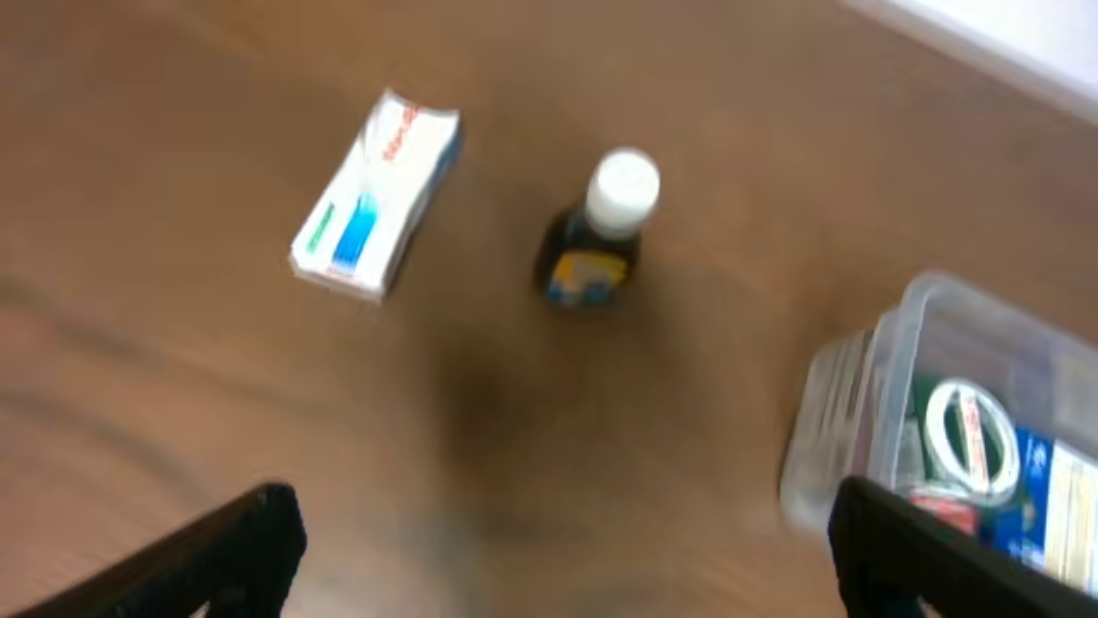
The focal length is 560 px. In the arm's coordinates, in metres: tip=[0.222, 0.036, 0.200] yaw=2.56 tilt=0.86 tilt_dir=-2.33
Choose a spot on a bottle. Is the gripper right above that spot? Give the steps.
Bottle: at (589, 254)
Spot straight below the gripper: (466, 526)
Error right in the picture: about 0.048 m
Error up in the picture: about 0.127 m
Picture right, in the arm's axes = (cos(yaw), sin(yaw)) = (cos(2.56), sin(2.56)) = (-0.836, 0.549)
Picture up, in the arm's axes = (-sin(yaw), cos(yaw)) = (-0.549, -0.836)
Move = error right * picture right + error up * picture up = 0.048 * (-0.836, 0.549) + 0.127 * (-0.549, -0.836) = (-0.110, -0.080) m
Target = tip + move = (0.222, 0.036) + (-0.110, -0.080) = (0.112, -0.044) m
Length of the move = sqrt((-0.110)^2 + (-0.080)^2) = 0.136 m
Lined up (within 0.02 m)? 0.136 >= 0.02, so no
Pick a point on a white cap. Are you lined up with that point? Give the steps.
White cap: at (623, 191)
Spot straight below the gripper: (466, 526)
Error right in the picture: about 0.051 m
Error up in the picture: about 0.137 m
Picture right, in the arm's axes = (cos(yaw), sin(yaw)) = (cos(2.56), sin(2.56)) = (-0.836, 0.549)
Picture up, in the arm's axes = (-sin(yaw), cos(yaw)) = (-0.549, -0.836)
Move = error right * picture right + error up * picture up = 0.051 * (-0.836, 0.549) + 0.137 * (-0.549, -0.836) = (-0.118, -0.087) m
Target = tip + move = (0.222, 0.036) + (-0.118, -0.087) = (0.104, -0.051) m
Length of the move = sqrt((-0.118)^2 + (-0.087)^2) = 0.147 m
Lined up (within 0.02 m)? 0.147 >= 0.02, so no
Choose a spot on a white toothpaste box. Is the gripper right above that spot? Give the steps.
White toothpaste box: at (371, 205)
Spot straight below the gripper: (466, 526)
Error right in the picture: about -0.067 m
Error up in the picture: about 0.165 m
Picture right, in the arm's axes = (cos(yaw), sin(yaw)) = (cos(2.56), sin(2.56)) = (-0.836, 0.549)
Picture up, in the arm's axes = (-sin(yaw), cos(yaw)) = (-0.549, -0.836)
Move = error right * picture right + error up * picture up = -0.067 * (-0.836, 0.549) + 0.165 * (-0.549, -0.836) = (-0.035, -0.175) m
Target = tip + move = (0.222, 0.036) + (-0.035, -0.175) = (0.187, -0.139) m
Length of the move = sqrt((-0.035)^2 + (-0.175)^2) = 0.178 m
Lined up (within 0.02 m)? 0.178 >= 0.02, so no
